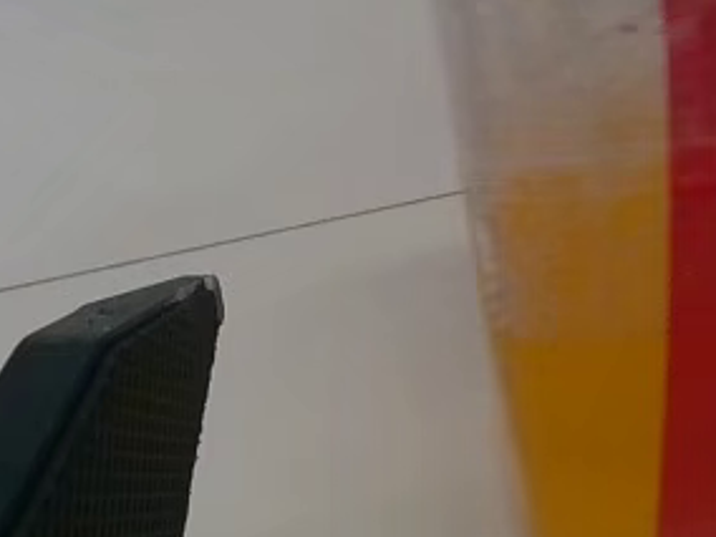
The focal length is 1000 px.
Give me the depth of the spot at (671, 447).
That's 4.9 inches.
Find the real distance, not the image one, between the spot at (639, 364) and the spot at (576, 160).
Around 1.1 inches, point to point.
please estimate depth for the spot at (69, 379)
Around 3.0 inches.
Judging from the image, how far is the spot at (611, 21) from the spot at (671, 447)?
Just about 2.3 inches.
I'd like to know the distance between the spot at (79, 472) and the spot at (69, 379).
Straight line: 0.3 inches.
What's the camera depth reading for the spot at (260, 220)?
I'd say 9.3 inches.
